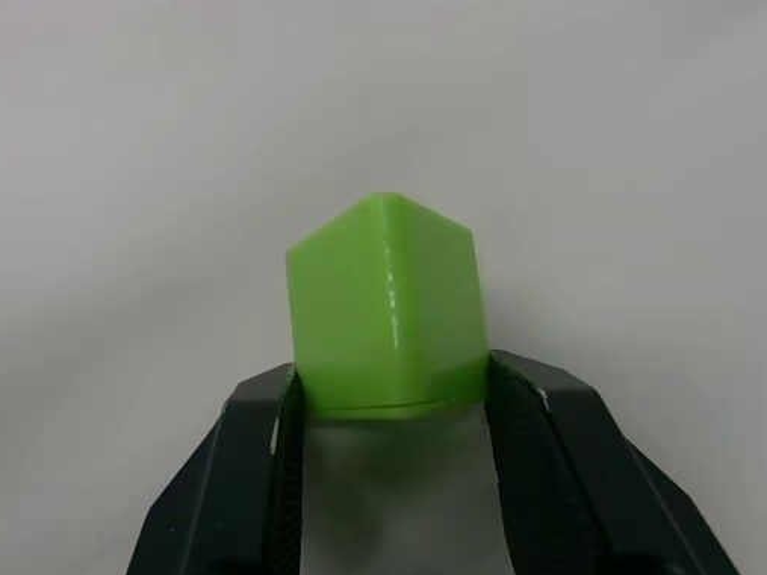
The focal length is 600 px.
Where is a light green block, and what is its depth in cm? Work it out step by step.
Pixel: (383, 283)
Endpoints: (375, 196), (397, 416)
Size in the image = √((397 − 375)² + (416 − 196)²) = 221 px
Actual size ≈ 2.9 cm
Depth = focal length × actual size / size in the image = 600 × 2.9 / 221 = 7.9 cm
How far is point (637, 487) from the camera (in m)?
0.061
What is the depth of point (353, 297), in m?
0.081
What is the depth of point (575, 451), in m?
0.064
